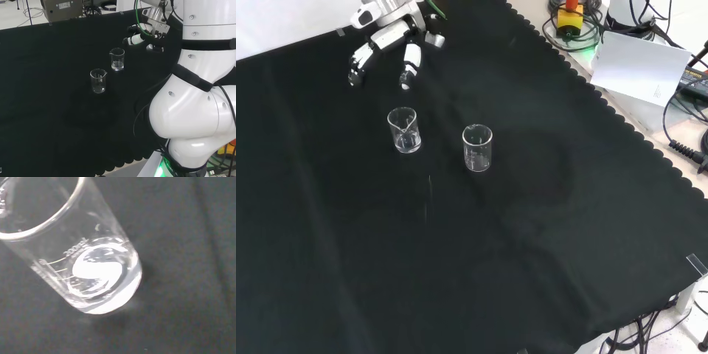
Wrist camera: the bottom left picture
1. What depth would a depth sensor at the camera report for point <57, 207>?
Approx. 21.9 centimetres
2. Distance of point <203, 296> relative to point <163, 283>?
Approx. 3.1 centimetres
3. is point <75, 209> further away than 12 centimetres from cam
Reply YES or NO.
YES
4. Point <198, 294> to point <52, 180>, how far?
Approx. 12.3 centimetres
